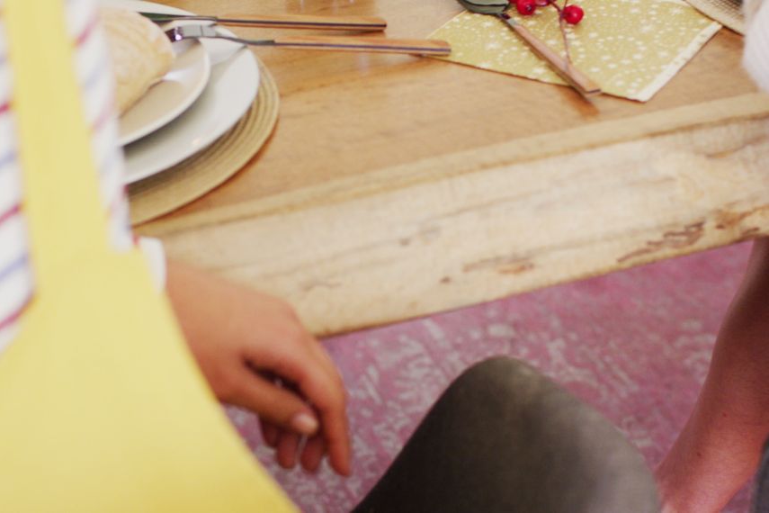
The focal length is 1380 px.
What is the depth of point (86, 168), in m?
0.689
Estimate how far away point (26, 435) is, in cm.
69.5
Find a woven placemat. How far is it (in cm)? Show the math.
Position in the image: (210, 159)
Endpoints: (132, 221), (280, 101)
Apparent size = sqrt((280 - 132)^2 + (221 - 101)^2) = 191 px
Physical size ≈ 12.2 cm
Depth = focal length * physical size / apparent size = 1380 * 12.2 / 191 = 88.1 cm
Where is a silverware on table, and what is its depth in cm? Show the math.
Position in the image: (321, 43)
Endpoints: (165, 33), (450, 49)
Apparent size = sqrt((450 - 165)^2 + (49 - 33)^2) = 285 px
Physical size ≈ 20.4 cm
Depth = focal length * physical size / apparent size = 1380 * 20.4 / 285 = 98.8 cm
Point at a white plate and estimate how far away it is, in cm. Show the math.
Position in the image: (168, 94)
Endpoints: (122, 144), (206, 52)
Apparent size = sqrt((206 - 122)^2 + (144 - 52)^2) = 125 px
Physical size ≈ 8.3 cm
Depth = focal length * physical size / apparent size = 1380 * 8.3 / 125 = 91.6 cm
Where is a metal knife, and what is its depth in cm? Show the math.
Position in the image: (281, 21)
Endpoints: (138, 13), (388, 24)
Apparent size = sqrt((388 - 138)^2 + (24 - 13)^2) = 250 px
Physical size ≈ 18.8 cm
Depth = focal length * physical size / apparent size = 1380 * 18.8 / 250 = 103.8 cm
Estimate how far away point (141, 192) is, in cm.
87.3
